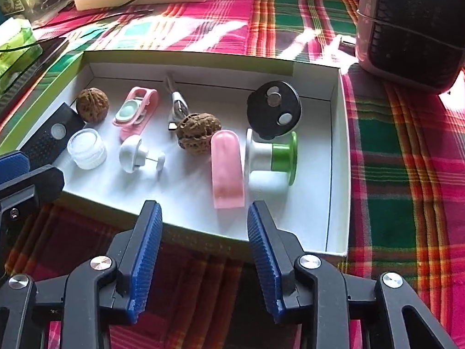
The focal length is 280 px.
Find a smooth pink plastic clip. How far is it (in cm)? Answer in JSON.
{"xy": [228, 186], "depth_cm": 15.7}
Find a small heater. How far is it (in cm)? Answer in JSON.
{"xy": [419, 4], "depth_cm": 16.2}
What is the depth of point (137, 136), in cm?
18.7
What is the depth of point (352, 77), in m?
0.242
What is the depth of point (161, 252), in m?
0.156
